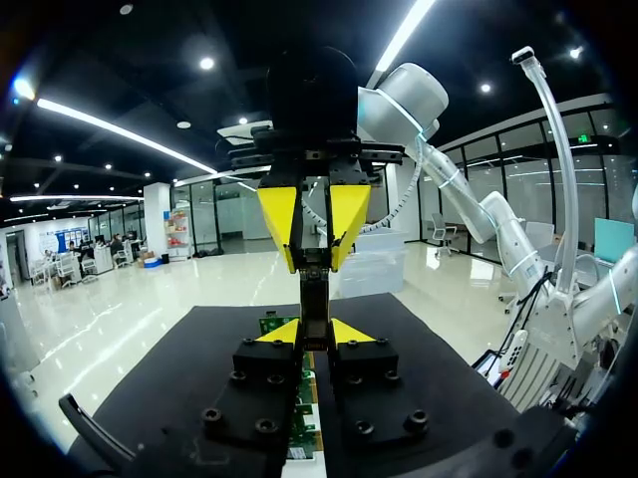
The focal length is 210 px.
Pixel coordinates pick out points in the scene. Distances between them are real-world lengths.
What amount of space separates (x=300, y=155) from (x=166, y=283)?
4.264m

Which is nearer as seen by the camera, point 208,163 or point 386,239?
point 386,239

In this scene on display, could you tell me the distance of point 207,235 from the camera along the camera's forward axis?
5.234 metres

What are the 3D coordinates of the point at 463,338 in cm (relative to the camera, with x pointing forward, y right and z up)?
(137.8, 123.2, -83.2)

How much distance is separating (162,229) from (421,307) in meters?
6.232

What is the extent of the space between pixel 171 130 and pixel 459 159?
18.467 ft

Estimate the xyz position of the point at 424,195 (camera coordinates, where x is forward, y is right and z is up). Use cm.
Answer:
(513.2, 279.8, 127.4)

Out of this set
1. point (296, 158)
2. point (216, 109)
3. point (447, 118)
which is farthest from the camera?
point (447, 118)

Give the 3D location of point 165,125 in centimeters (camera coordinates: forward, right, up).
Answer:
(232.6, -254.0, 190.8)

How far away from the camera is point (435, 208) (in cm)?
481.7

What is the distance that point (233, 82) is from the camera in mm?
1848

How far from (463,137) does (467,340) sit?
13.147 ft

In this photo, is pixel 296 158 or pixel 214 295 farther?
pixel 214 295

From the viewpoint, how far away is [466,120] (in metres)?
2.679

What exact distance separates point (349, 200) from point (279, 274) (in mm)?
3568

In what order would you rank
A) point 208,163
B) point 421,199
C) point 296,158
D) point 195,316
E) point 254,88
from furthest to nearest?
point 421,199 > point 208,163 > point 254,88 > point 195,316 > point 296,158

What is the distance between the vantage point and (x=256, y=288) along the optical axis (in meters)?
2.957

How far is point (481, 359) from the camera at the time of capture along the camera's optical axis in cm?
64.4

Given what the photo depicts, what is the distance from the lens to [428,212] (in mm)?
5121

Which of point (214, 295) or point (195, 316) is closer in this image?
point (195, 316)

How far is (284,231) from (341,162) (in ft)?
0.253

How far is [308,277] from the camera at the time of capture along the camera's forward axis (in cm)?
11.5

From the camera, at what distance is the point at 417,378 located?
281 millimetres
